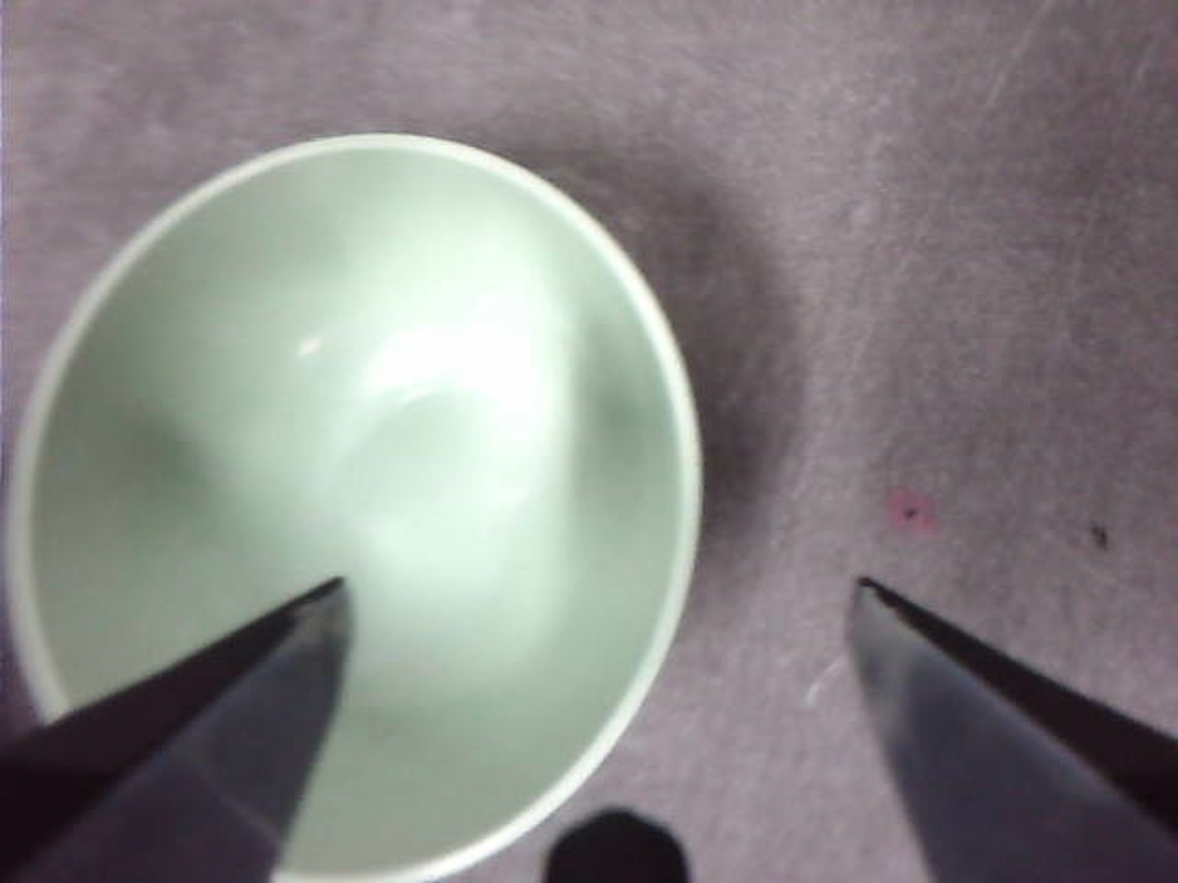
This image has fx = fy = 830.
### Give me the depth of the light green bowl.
About 0.207 m

